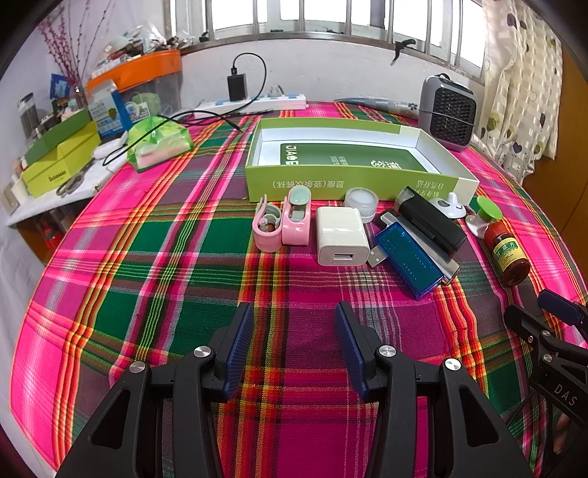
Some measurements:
the point at 400,274 depth (from camera) (m): 0.133
depth of the point at 239,434 (m): 0.080
the point at 393,119 z distance from camera (m): 0.414
the point at 202,89 observed depth (m): 0.550
distance from camera to the point at 230,208 (m): 0.190
